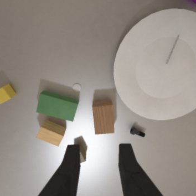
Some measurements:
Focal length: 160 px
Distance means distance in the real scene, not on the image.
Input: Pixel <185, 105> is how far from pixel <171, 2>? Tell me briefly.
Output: Between pixel <171, 2> and pixel <185, 105>, the distance is 22.5 cm.
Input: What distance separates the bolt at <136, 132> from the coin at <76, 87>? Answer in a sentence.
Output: The distance of the bolt at <136, 132> from the coin at <76, 87> is about 18.2 cm.
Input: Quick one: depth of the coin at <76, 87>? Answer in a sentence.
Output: The z-distance from the camera to the coin at <76, 87> is 37.7 cm.
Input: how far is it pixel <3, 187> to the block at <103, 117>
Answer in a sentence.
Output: The 3D distance between pixel <3, 187> and the block at <103, 117> comes to 36.0 cm.
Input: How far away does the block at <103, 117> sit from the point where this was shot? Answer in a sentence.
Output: The camera is separated from the block at <103, 117> by 37.1 cm.
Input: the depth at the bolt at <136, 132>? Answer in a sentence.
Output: The bolt at <136, 132> lies at roughly 40.2 cm from the camera.
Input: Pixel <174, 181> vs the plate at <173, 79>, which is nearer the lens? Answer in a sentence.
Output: Between pixel <174, 181> and the plate at <173, 79>, the one more in the foreground is the plate at <173, 79>.
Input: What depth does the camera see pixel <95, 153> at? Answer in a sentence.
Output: In this image, the depth of pixel <95, 153> is roughly 43.8 cm.
